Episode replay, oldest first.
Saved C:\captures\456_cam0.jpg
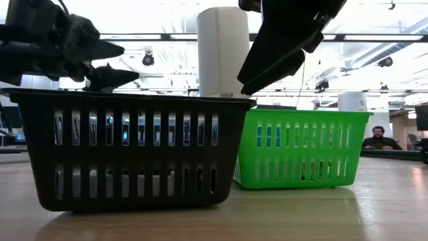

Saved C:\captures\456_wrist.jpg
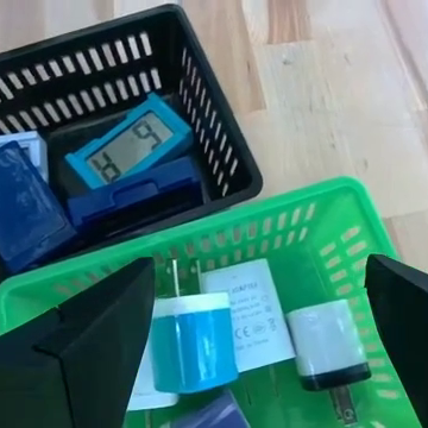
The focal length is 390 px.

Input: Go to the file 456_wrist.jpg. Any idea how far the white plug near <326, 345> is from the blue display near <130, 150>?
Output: Straight line: 139 mm.
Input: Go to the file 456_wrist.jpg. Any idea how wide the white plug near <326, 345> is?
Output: I'd estimate 28 mm.
